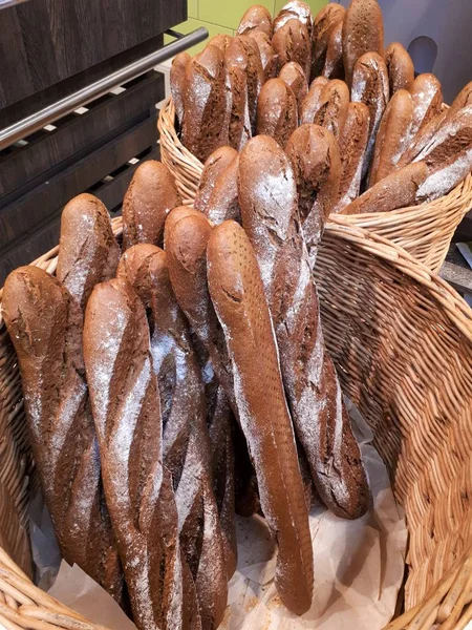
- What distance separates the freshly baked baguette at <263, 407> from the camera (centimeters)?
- In this image, the depth of the freshly baked baguette at <263, 407> is roughly 89.3 centimetres.
